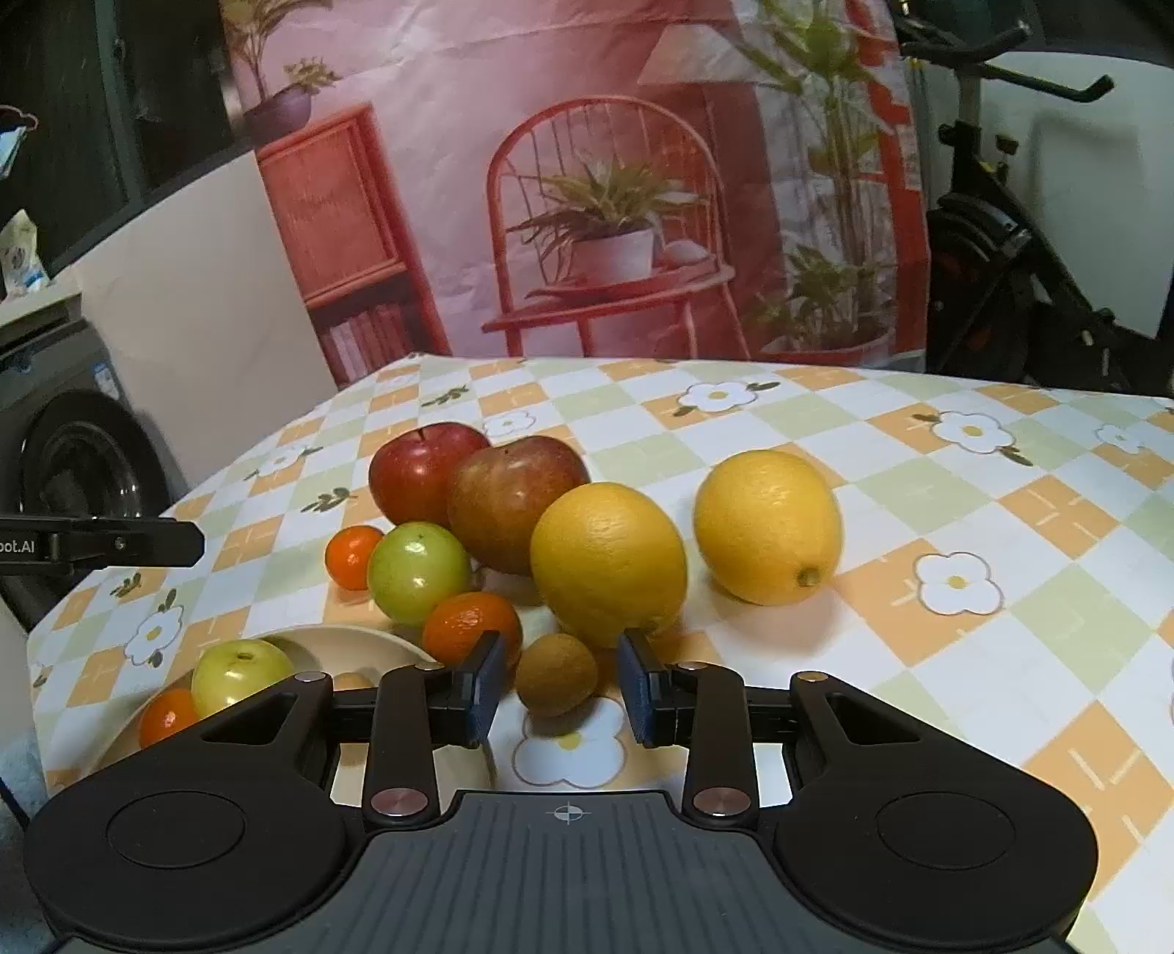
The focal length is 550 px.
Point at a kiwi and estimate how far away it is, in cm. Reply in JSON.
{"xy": [556, 674], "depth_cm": 17.5}
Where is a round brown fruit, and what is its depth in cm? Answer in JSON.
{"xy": [503, 488], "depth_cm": 22.4}
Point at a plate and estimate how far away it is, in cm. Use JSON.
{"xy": [336, 650], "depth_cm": 20.7}
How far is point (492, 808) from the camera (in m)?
0.060
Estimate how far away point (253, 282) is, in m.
1.008
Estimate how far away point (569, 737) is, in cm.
17.6
